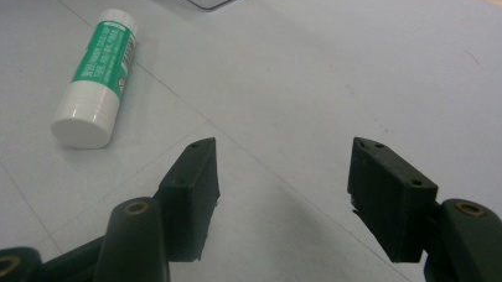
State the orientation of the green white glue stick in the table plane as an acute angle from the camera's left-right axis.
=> 90°
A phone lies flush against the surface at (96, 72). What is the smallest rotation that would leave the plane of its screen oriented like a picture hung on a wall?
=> 70°
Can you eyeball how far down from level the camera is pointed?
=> 55°
